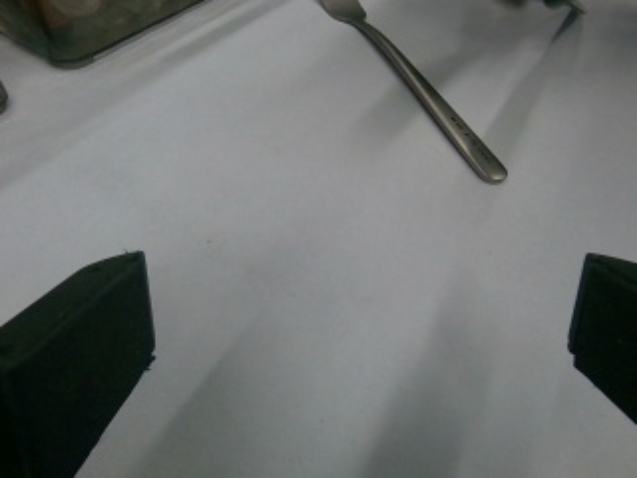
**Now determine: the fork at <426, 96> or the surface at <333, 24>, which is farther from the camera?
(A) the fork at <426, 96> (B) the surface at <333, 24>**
(B) the surface at <333, 24>

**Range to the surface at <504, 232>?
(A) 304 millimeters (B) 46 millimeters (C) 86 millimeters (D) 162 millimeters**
(D) 162 millimeters

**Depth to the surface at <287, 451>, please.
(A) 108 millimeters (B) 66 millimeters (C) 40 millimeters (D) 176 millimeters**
(A) 108 millimeters

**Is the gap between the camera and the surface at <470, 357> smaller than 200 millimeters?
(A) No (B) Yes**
(B) Yes

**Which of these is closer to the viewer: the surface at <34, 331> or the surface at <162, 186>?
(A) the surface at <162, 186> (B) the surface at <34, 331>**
(B) the surface at <34, 331>

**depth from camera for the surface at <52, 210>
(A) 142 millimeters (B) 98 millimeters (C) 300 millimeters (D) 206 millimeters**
(A) 142 millimeters

